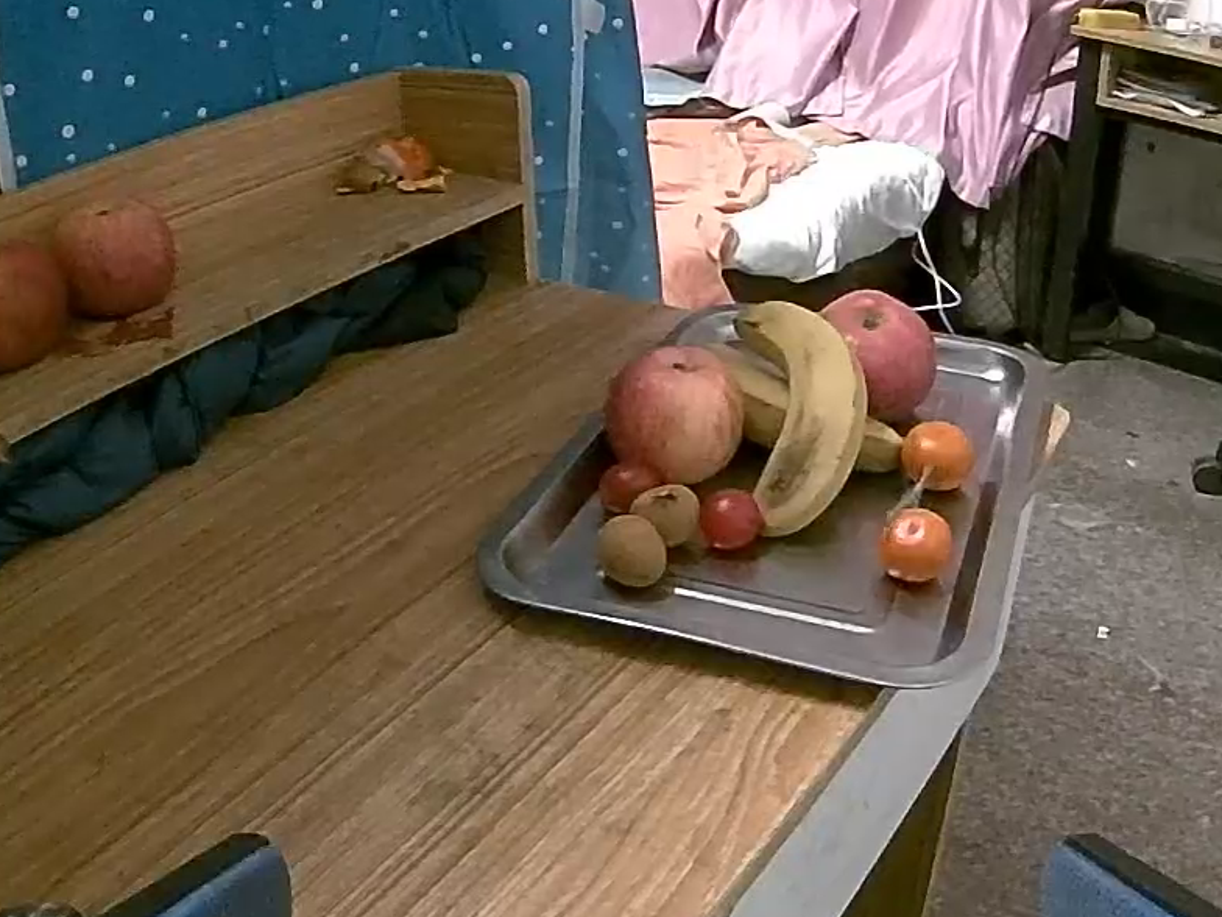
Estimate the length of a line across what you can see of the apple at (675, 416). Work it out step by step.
Physical size: about 6.1 cm
Opposite edges: (603, 416), (742, 416)
Size in the image = 742 - 603 = 139 px
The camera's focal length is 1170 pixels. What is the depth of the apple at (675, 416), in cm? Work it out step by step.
Distance = focal length * physical size / size in the image = 1170 * 6.1 / 139 = 51.3 cm
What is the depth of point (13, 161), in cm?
53.2
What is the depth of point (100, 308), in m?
0.531
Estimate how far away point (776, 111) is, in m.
2.378
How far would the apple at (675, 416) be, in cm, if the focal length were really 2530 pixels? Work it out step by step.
Distance = focal length * physical size / size in the image = 2530 * 6.1 / 139 = 111.0 cm
